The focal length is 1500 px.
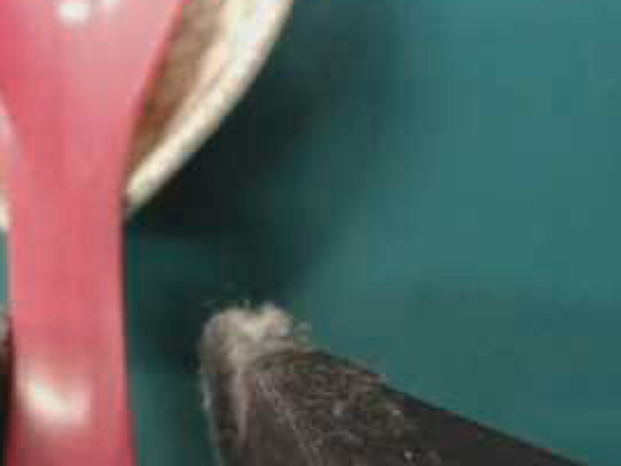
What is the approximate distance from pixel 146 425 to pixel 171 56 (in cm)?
5.3

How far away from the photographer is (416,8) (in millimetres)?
244

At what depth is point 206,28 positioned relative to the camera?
0.220 meters

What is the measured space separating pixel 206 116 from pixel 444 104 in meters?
0.047

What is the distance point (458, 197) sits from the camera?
8.92 inches

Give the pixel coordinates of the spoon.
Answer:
(65, 194)

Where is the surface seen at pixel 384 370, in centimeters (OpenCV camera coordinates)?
(1.0, 1.9, 21.2)

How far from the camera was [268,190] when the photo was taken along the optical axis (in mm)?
226

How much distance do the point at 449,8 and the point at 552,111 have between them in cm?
2.5

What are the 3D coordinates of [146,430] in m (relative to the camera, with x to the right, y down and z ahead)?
(-0.023, 0.027, 0.206)

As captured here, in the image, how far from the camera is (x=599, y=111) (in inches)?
9.28

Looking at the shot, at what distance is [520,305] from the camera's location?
0.715 ft

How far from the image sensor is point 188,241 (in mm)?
221

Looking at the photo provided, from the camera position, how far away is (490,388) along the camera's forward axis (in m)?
0.211

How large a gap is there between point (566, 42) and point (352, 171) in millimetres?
42
